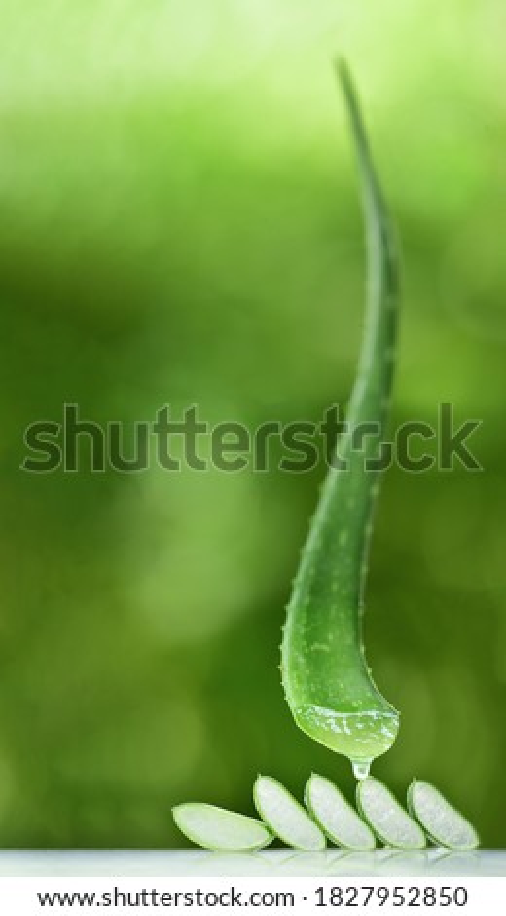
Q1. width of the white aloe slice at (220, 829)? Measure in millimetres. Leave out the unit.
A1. 22

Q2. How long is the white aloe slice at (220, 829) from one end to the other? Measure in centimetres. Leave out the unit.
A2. 5.2

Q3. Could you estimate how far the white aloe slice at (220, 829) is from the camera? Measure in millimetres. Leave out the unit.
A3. 972

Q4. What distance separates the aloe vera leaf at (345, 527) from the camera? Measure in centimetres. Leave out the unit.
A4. 97.7

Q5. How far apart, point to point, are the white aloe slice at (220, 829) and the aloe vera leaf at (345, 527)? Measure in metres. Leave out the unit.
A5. 0.169

